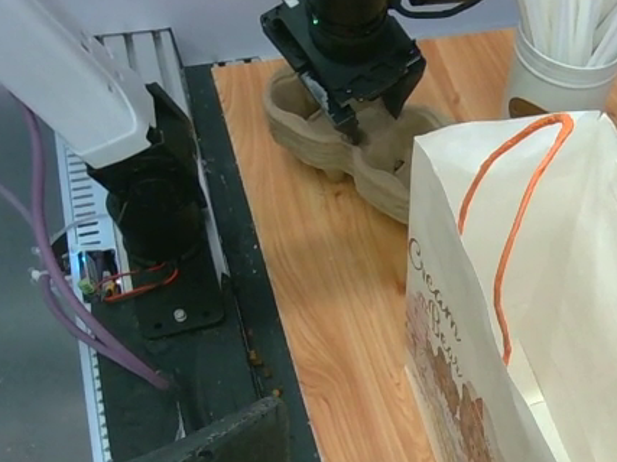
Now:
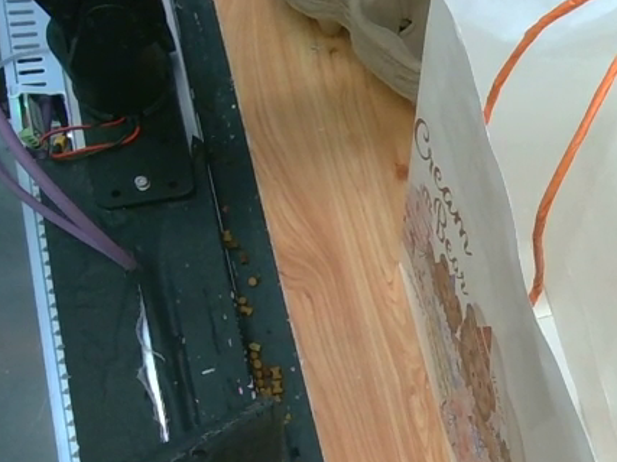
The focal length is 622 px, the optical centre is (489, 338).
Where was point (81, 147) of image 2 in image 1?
[129, 290]
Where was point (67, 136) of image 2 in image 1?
[116, 282]
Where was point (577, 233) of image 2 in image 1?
[556, 323]
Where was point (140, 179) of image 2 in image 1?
[179, 312]
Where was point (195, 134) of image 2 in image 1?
[224, 272]
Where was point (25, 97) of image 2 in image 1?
[83, 254]
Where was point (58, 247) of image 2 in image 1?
[108, 375]
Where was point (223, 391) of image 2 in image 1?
out of view
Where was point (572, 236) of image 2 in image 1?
[552, 326]
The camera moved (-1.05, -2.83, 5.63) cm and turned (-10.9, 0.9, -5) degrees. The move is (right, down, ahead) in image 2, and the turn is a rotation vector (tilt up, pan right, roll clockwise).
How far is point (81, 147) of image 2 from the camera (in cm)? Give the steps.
Same point in image 1: (129, 290)
Lens distortion: small
With the camera's turn undone = (129, 290) rotated by (10.9, -0.9, 5) degrees = (113, 133)
Parallax in x = 113 − 81 = 32 px
Pixels from centre = 113 − 489 = -376 px
Depth = (focal length × move right − pixels from centre × move ahead) ÷ parallax = (622 × (-1.05) − (-376) × 5.63) ÷ 32 = (-653.1 − (-2116.88)) ÷ 32 = 1463.78 ÷ 32 = 45.7 cm
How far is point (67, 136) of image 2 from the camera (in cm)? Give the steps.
Same point in image 1: (116, 282)
Lens distortion: too large to triangulate
Estimated depth ≈ 47.0 cm
